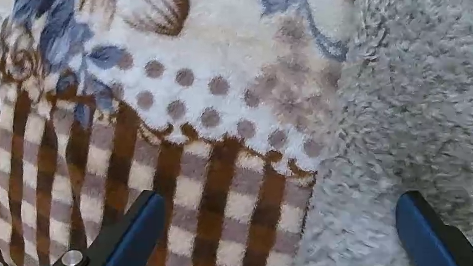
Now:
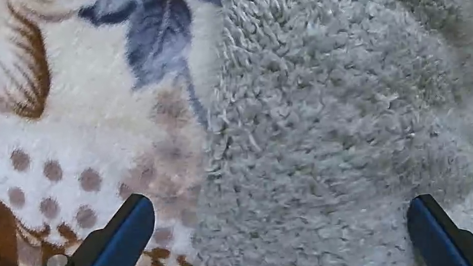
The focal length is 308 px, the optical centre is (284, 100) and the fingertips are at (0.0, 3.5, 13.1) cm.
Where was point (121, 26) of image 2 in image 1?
out of view
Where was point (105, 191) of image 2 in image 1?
[232, 96]
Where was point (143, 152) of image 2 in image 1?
[269, 64]
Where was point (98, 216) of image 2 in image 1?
[223, 117]
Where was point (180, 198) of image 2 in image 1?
[297, 106]
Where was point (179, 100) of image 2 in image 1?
[301, 26]
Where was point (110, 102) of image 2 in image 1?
[241, 25]
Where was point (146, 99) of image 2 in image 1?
[273, 24]
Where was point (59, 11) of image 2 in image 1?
out of view
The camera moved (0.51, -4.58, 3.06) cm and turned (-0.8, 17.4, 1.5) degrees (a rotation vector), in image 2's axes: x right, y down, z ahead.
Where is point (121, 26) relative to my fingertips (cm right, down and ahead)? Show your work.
In image 1: out of view, so can't triangulate
Estimated depth ≈ 13.1 cm
Right of the camera ≈ -7.9 cm
Down from the camera ≈ -3.6 cm
From the fingertips = (right, down, depth) - fingertips = (-7.9, -3.6, 13.1) - (0.0, 3.5, 13.1) = (-7.9, -7.1, 0.0) cm
Is that point where the fingertips would close? no
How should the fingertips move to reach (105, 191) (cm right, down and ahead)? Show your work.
In image 1: (232, 96)
Lens distortion: too large to triangulate
Estimated depth ≈ 12.2 cm
Right of the camera ≈ -8.3 cm
Down from the camera ≈ 4.3 cm
From the fingertips = (right, down, depth) - fingertips = (-8.3, 4.3, 12.2) - (0.0, 3.5, 13.1) = (-8.3, 0.8, -0.9) cm
Is that point where the fingertips would close? no
